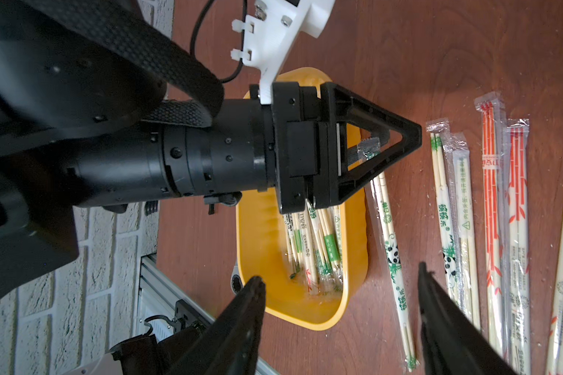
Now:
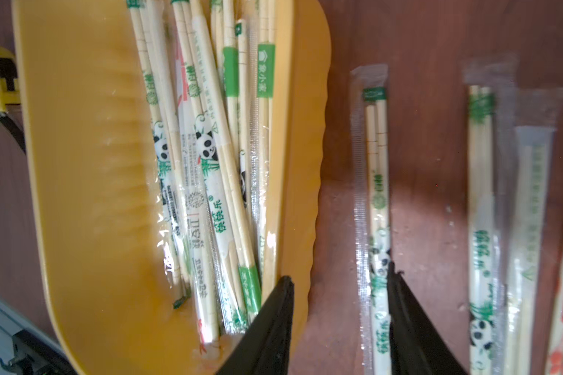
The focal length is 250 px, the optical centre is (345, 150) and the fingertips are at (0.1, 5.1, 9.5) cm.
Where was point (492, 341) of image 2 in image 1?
[455, 270]
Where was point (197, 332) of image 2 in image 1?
[306, 282]
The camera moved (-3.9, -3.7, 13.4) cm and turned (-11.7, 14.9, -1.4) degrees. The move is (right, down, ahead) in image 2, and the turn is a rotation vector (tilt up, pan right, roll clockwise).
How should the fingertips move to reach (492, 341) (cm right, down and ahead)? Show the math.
Same point in image 1: (455, 270)
Lens distortion: small
With the camera's turn undone = (455, 270) rotated by (11.7, -14.9, 1.4) degrees = (377, 207)
Parallax in y = 207 - 341 = -134 px
Pixels from centre = 207 - 150 = 57 px
Depth = (focal length * move down - pixels from centre * move ahead) / parallax = (250 * (-3.7) - 57 * 13.4) / (-134) = (-925 - 763.8) / (-134) = -1688.8 / (-134) = 12.6 cm
Right of the camera: about 7.4 cm
Down from the camera: about 9.0 cm
From the fingertips = (right, down, depth) - fingertips = (7.4, 9.0, 12.6) - (0.1, 5.1, 9.5) = (7.3, 3.9, 3.1) cm
Between the fingers? no
